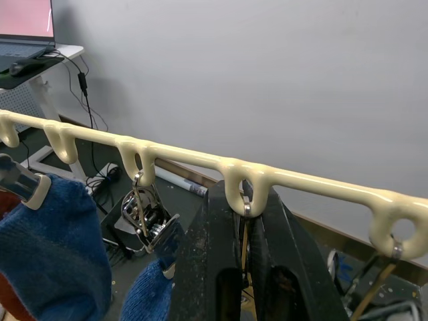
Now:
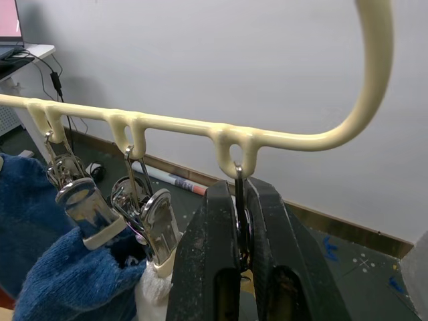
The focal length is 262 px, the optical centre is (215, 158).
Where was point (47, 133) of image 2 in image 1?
moved
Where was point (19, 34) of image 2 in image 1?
[51, 34]
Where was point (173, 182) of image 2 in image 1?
[188, 187]
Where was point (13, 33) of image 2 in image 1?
[45, 33]
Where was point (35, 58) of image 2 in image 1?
[64, 58]
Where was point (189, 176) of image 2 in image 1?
[204, 183]
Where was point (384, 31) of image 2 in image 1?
out of view
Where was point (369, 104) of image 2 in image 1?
moved
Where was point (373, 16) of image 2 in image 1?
out of view
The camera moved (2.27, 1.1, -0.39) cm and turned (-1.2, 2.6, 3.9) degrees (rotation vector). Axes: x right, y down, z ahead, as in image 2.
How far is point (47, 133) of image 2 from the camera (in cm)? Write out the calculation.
In image 1: it moved, so can't triangulate
Depth: about 13.1 cm
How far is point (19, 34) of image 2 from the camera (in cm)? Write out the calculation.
In image 1: (51, 34)
Lens distortion: too large to triangulate
Depth: about 93.2 cm
